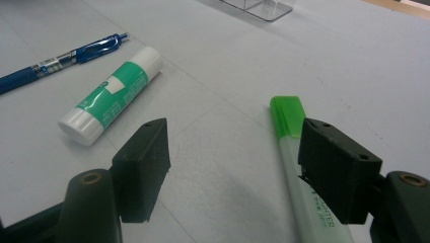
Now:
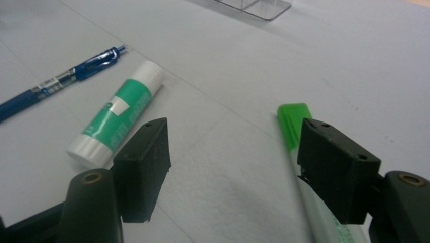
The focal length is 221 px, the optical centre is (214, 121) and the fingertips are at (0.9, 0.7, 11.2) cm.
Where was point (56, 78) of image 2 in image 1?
[56, 58]
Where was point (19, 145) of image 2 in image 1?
[14, 117]
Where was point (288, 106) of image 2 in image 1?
[281, 98]
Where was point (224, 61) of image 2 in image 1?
[223, 55]
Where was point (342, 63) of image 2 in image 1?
[338, 64]
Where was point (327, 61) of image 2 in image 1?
[323, 61]
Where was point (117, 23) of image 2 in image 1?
[122, 14]
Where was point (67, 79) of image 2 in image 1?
[68, 60]
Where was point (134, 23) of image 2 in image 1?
[138, 15]
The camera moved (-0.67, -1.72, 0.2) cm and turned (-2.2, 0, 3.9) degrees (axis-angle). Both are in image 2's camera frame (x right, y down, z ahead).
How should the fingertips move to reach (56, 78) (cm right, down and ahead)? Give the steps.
Match in image 1: (56, 58)
Lens distortion: small
Without the rotation = (56, 58) rotated by (2.2, 0, -3.9) degrees = (50, 60)
Disparity in y = 60 - 78 = -18 px
Pixels from centre = 60 - 121 = -61 px
Depth = (focal length * move down - pixels from centre * move ahead) / disparity = (221 * (-1.72) - (-61) * 0.2) / (-18) = (-380.12 - (-12.2)) / (-18) = -367.92 / (-18) = 20.4 cm
Right of the camera: about -14.8 cm
Down from the camera: about -4.0 cm
Offset = (right, down, depth) - fingertips = (-14.8, -4.0, 20.4) - (0.9, 0.7, 11.2) = (-15.7, -4.7, 9.2) cm
Would closing now pinch that exact spot? no
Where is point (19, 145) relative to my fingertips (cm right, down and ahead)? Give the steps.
Match in image 1: (14, 117)
Lens distortion: small
Without the rotation = (14, 117) rotated by (2.2, 0, -3.9) degrees = (14, 122)
Disparity in y = 122 - 145 = -23 px
Pixels from centre = 122 - 121 = 1 px
Depth = (focal length * move down - pixels from centre * move ahead) / disparity = (221 * (-1.72) - 1 * 0.2) / (-23) = (-380.12 - 0.2) / (-23) = -380.32 / (-23) = 16.5 cm
Right of the camera = (x - centre x) * depth / focal length = (19 - 214) * 16.5 / 221 = -14.6 cm
Down from the camera = (y - centre y) * depth / focal length = (145 - 121) * 16.5 / 221 = 1.8 cm
Offset = (right, down, depth) - fingertips = (-14.6, 1.8, 16.5) - (0.9, 0.7, 11.2) = (-15.5, 1.1, 5.3) cm
Would closing now pinch that exact spot? no
